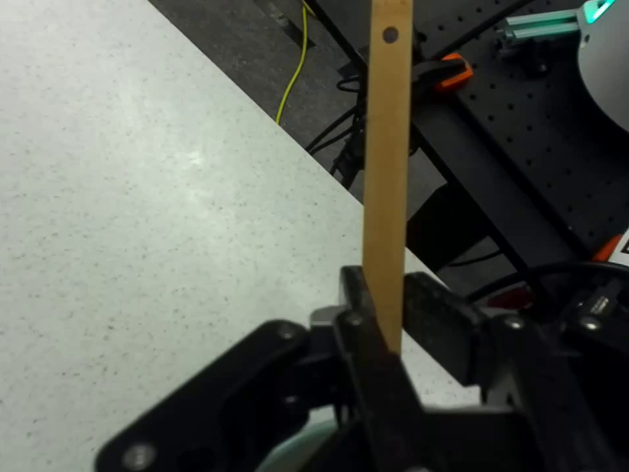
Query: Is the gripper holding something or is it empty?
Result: The gripper is holding something between its jaws.
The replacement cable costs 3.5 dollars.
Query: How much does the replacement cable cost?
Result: The replacement cable costs 3.5 dollars.
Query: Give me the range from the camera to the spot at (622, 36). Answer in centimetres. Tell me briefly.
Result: Estimated at 39.6 cm.
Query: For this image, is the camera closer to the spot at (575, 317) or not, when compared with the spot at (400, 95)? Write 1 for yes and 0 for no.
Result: 0
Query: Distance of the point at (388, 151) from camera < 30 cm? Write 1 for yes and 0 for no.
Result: 1
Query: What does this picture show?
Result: A black robot gripper holds a flat tan strip with a hole in it over the edge of a speckled white table, with dark equipment and cables beyond.
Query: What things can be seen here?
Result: Black gripper, tan strip with a hole, speckled white tabletop, yellow cable, black cables, black perforated board, orange clamp-like parts
